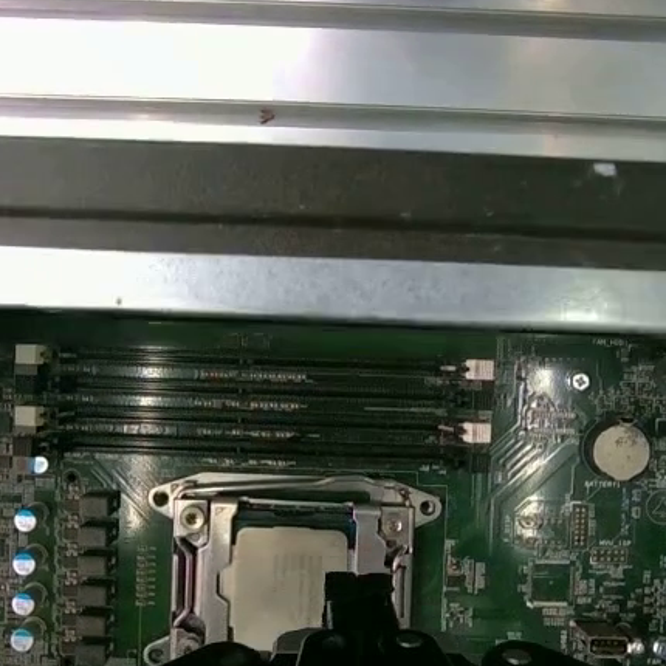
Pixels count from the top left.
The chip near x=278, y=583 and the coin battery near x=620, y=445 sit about 12.7 cm from each other.
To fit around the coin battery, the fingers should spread 2.1 cm.
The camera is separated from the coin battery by 21.1 cm.
